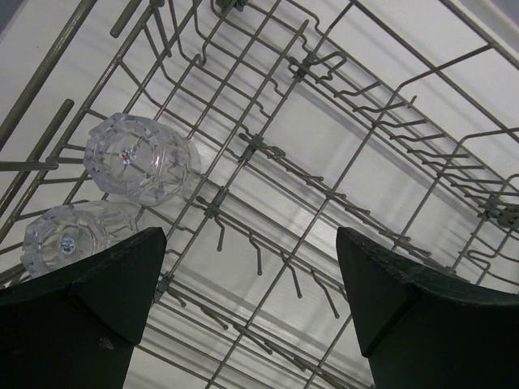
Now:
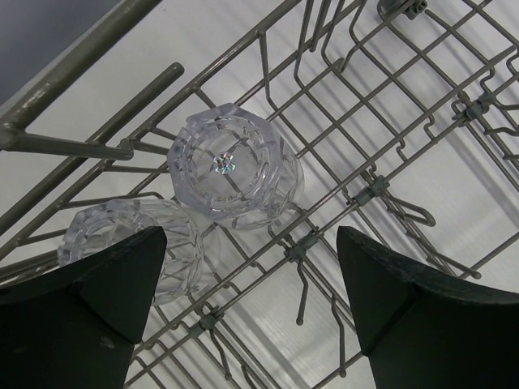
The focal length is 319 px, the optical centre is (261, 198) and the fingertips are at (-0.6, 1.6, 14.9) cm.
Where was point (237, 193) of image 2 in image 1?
[143, 174]
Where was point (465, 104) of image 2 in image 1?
[296, 65]
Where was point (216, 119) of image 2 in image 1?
[111, 126]
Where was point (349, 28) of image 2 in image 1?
[196, 29]
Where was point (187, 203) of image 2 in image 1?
[111, 192]
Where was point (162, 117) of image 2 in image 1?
[70, 135]
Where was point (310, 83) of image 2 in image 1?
[180, 78]
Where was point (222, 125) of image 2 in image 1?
[118, 129]
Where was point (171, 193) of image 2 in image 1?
[98, 194]
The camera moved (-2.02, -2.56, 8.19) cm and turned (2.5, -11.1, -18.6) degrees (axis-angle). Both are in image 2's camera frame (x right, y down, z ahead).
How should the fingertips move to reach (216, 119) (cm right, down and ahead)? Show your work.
Match in image 1: (111, 126)
Lens distortion: small, but the shift is too small to rely on once the turn is undone
Estimated depth ≈ 17.9 cm
Right of the camera = (x - centre x) * depth / focal length = (216 - 261) * 17.9 / 319 = -2.5 cm
Down from the camera = (y - centre y) * depth / focal length = (119 - 198) * 17.9 / 319 = -4.4 cm
From the fingertips = (right, down, depth) - fingertips = (-2.5, -4.4, 17.9) - (-0.6, 1.6, 14.9) = (-1.9, -6.0, 3.0) cm
Between the fingers? no
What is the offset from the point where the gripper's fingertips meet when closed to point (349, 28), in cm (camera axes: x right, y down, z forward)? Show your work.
Match in image 1: (196, 29)
Lens distortion: small
With the camera's turn undone = (196, 29) rotated by (-2.5, 11.1, 18.6) degrees = (312, 45)
Disparity in x = 312 - 349 = -37 px
Pixels from centre = 312 - 261 = 51 px
Depth = (focal length * move right - pixels from centre * move ahead) / disparity = (319 * (-2.02) - 51 * 8.19) / (-37) = (-644.38 - 417.69) / (-37) = -1062.07 / (-37) = 28.7 cm
Right of the camera ≈ 8.0 cm
Down from the camera ≈ -15.6 cm
From the fingertips = (right, down, depth) - fingertips = (8.0, -15.6, 28.7) - (-0.6, 1.6, 14.9) = (8.6, -17.2, 13.8) cm
Between the fingers? no
